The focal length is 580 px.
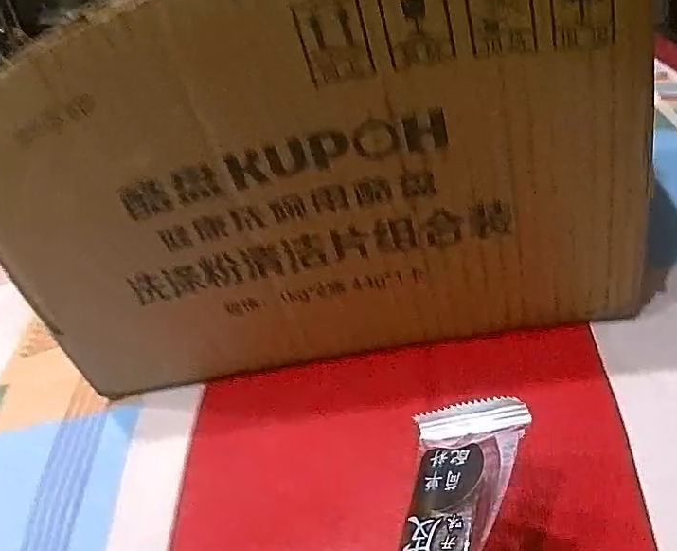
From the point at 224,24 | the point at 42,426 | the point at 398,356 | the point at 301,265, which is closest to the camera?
the point at 224,24

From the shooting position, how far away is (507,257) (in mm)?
189

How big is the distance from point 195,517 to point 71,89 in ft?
0.483

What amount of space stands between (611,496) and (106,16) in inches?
7.89

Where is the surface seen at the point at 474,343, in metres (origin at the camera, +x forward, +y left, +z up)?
(0.214, -0.051, -0.025)

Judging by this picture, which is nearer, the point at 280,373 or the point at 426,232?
the point at 426,232

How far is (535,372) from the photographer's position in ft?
0.643

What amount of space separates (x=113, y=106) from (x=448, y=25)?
9.6 centimetres

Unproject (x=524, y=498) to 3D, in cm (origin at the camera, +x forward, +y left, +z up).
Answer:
(15.8, -5.5, -6.5)

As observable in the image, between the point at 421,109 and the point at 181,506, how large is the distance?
15.4 cm

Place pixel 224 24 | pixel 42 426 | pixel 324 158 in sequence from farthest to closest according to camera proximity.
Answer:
pixel 42 426, pixel 324 158, pixel 224 24

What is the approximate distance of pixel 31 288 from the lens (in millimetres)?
207

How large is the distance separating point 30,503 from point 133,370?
0.077 m

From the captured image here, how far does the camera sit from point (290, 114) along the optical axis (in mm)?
162

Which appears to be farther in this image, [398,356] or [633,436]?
[398,356]

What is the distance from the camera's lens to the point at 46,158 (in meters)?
0.171

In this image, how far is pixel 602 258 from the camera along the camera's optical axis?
0.605 feet

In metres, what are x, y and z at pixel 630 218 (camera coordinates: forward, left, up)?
(0.174, -0.093, 0.023)

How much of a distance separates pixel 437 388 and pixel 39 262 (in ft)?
0.509

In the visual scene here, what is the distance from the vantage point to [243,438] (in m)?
0.211

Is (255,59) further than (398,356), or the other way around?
(398,356)

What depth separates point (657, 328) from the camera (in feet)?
0.642

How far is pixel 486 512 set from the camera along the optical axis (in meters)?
0.109
